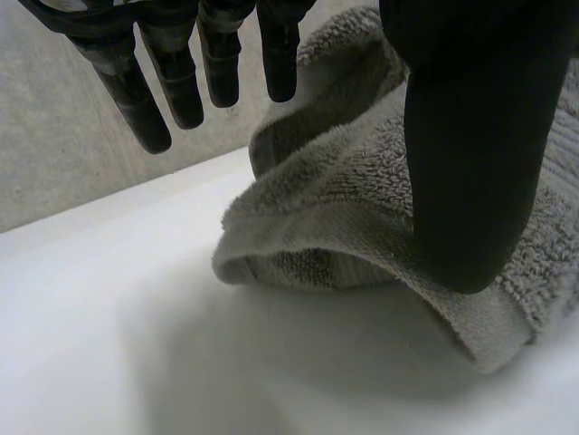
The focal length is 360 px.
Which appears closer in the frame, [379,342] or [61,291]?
[379,342]

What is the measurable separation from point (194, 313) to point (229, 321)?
0.037 meters

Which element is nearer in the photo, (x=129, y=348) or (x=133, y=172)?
(x=129, y=348)

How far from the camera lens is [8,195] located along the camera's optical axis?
0.515 meters

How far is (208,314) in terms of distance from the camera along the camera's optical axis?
0.321 meters

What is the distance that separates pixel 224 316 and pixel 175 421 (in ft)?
0.310

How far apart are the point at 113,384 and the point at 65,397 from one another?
0.115 ft

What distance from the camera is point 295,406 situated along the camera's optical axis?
24.0 cm

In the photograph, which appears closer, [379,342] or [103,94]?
[379,342]

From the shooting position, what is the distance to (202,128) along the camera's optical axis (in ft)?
2.128

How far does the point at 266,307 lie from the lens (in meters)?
0.320

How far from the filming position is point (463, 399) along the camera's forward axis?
22.9 centimetres

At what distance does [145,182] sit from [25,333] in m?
0.333

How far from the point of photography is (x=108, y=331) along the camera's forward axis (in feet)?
1.043

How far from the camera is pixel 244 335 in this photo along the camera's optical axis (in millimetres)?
296

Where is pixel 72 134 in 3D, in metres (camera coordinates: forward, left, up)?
(0.543, 0.335, 0.132)

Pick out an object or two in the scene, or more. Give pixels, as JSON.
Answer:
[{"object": "towel", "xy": [335, 199]}]

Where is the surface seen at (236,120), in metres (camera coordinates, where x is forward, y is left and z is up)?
(0.682, 0.103, 0.193)
